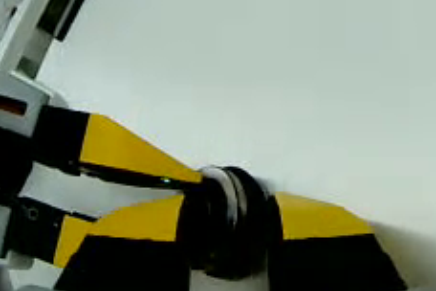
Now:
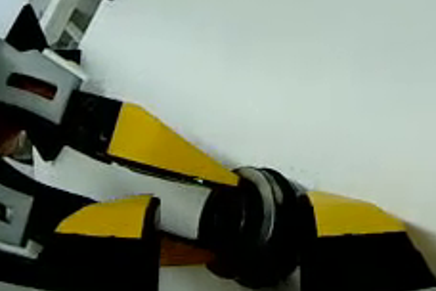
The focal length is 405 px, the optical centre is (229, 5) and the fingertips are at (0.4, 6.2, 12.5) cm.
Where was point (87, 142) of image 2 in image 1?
[56, 155]
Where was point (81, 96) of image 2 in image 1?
[50, 110]
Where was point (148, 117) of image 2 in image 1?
[115, 126]
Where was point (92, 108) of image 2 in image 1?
[61, 121]
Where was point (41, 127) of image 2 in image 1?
[12, 142]
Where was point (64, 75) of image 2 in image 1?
[32, 92]
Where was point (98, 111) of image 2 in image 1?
[66, 124]
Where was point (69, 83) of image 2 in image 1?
[38, 99]
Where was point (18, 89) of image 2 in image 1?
out of view
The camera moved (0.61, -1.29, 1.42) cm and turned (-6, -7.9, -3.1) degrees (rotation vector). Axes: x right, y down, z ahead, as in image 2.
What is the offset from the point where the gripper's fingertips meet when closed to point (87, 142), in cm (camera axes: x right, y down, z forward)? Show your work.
Same point in image 1: (56, 155)
Lens distortion: noticeable, but triangulation still works here
Without the rotation = (56, 155) rotated by (6, 7.9, 3.1) degrees = (117, 95)
Disparity in y = 95 - 142 = -47 px
Pixels from centre = 95 - 5 = 90 px
Depth = (focal length * move down - pixels from centre * move ahead) / disparity = (405 * (-1.29) - 90 * 1.42) / (-47) = (-522.45 - 127.8) / (-47) = -650.25 / (-47) = 13.8 cm
Right of the camera: about -5.3 cm
Down from the camera: about 5.1 cm
From the fingertips = (right, down, depth) - fingertips = (-5.3, 5.1, 13.8) - (0.4, 6.2, 12.5) = (-5.7, -1.1, 1.3) cm
Would the fingertips close on that exact spot? no
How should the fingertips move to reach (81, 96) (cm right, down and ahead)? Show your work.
Same point in image 1: (50, 110)
Lens distortion: noticeable, but triangulation still works here
Without the rotation = (50, 110) rotated by (6, 7.9, 3.1) degrees = (112, 54)
Disparity in y = 54 - 96 = -42 px
Pixels from centre = 54 - 5 = 49 px
Depth = (focal length * move down - pixels from centre * move ahead) / disparity = (405 * (-1.29) - 49 * 1.42) / (-42) = (-522.45 - 69.58) / (-42) = -592.03 / (-42) = 14.1 cm
Right of the camera: about -5.5 cm
Down from the camera: about 3.4 cm
From the fingertips = (right, down, depth) - fingertips = (-5.5, 3.4, 14.1) - (0.4, 6.2, 12.5) = (-5.9, -2.8, 1.6) cm
Would the fingertips close on that exact spot? no
